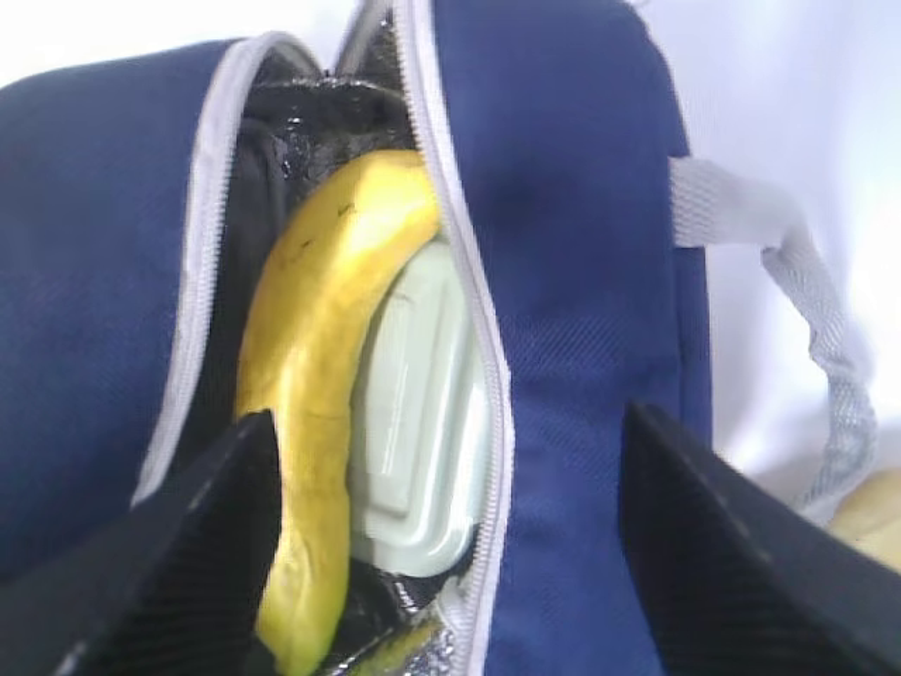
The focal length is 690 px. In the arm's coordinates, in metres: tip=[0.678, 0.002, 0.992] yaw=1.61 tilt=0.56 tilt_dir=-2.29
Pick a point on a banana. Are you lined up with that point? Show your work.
Banana: pixel (339, 254)
Spot straight below the gripper: (509, 419)
Error right in the picture ≈ -0.076 m
Error up in the picture ≈ 0.039 m
Picture right, in the arm's axes = (cos(yaw), sin(yaw)) = (cos(1.61), sin(1.61)) = (-0.039, 0.999)
Picture up, in the arm's axes = (-sin(yaw), cos(yaw)) = (-0.999, -0.039)
Move = error right · picture right + error up · picture up = -0.076 · (-0.039, 0.999) + 0.039 · (-0.999, -0.039) = (-0.036, -0.077) m
New position = tip + move = (0.678, 0.002) + (-0.036, -0.077) = (0.642, -0.075) m
Distance to move = √((-0.036)² + (-0.077)²) = 0.085 m
Lined up (within 0.02 m)? 0.085 ≥ 0.02, so no
